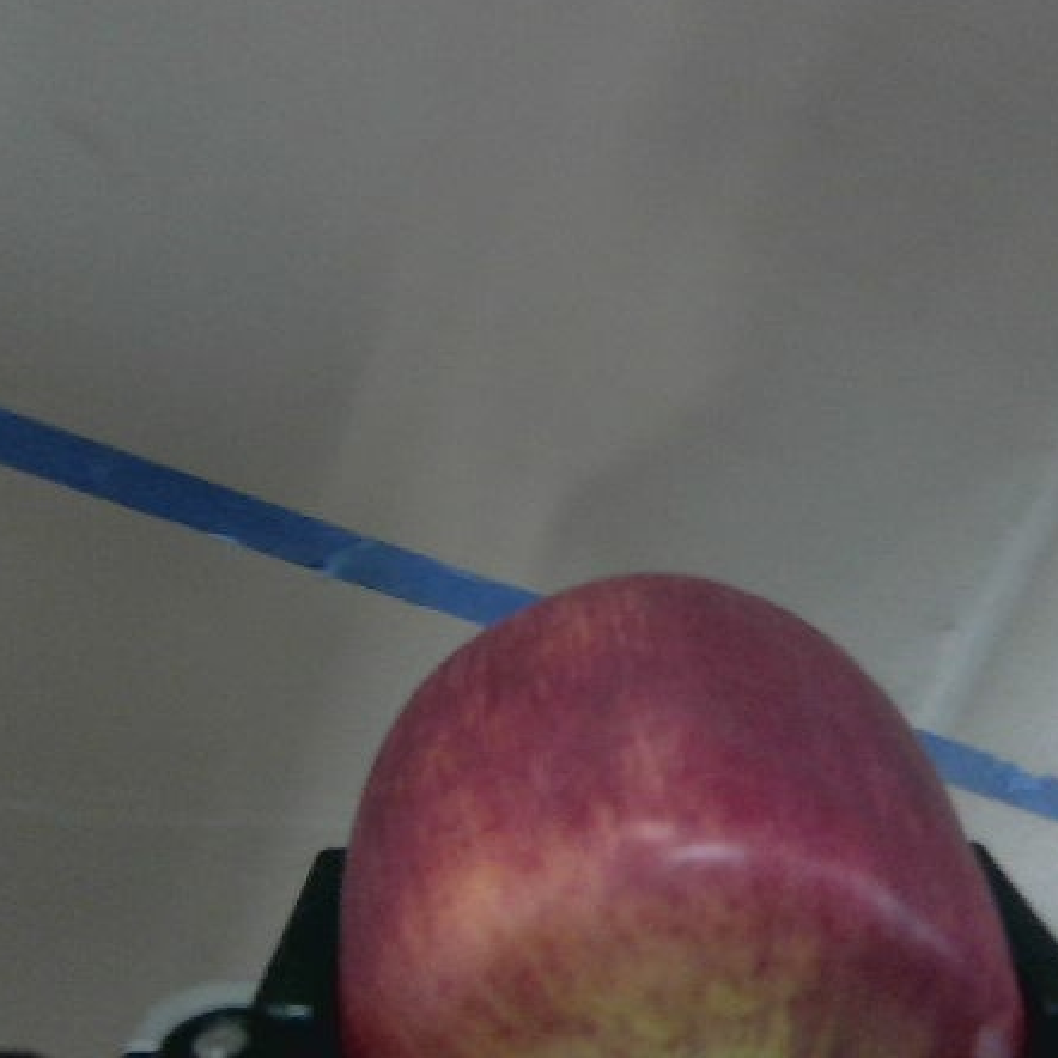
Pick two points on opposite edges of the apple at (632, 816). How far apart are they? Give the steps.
Physical span ~ 7.6 cm
Edge pixels: (357, 816), (953, 816)
Span in the image = 953 - 357 = 596 px
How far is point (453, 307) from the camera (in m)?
0.21
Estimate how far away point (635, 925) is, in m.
0.12
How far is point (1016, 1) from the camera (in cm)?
21.3
